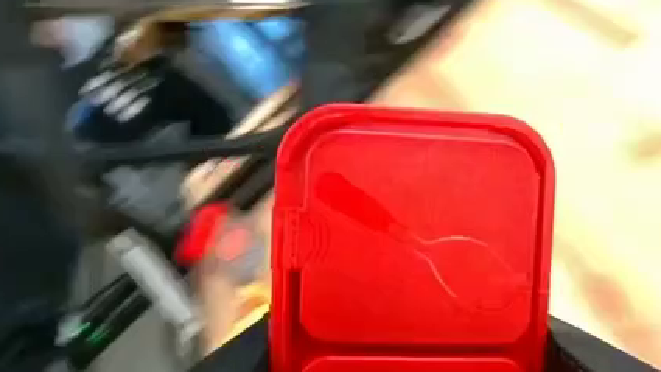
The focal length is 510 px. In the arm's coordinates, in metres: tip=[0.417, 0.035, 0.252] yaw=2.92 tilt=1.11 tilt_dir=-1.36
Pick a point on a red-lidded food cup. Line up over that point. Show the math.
Red-lidded food cup: at (409, 324)
Spot straight below the gripper: (410, 337)
Offset right in the picture ~ 0.013 m
Offset up in the picture ~ -0.008 m (measured parallel to the ground, though from here the point appears above the landing spot)
Picture right, in the arm's axes = (cos(yaw), sin(yaw)) = (cos(2.92), sin(2.92)) = (-0.976, 0.220)
Picture up, in the arm's axes = (-sin(yaw), cos(yaw)) = (-0.220, -0.976)
Move = offset right * picture right + offset up * picture up = 0.013 * (-0.976, 0.220) + (-0.008) * (-0.220, -0.976) = (-0.011, 0.011) m
Target = tip + move = (0.417, 0.035) + (-0.011, 0.011) = (0.406, 0.046) m
Length of the move = sqrt((-0.011)**2 + 0.011**2) = 0.016 m
Lined up to begin with (within 0.02 m)? 0.016 < 0.02, so yes
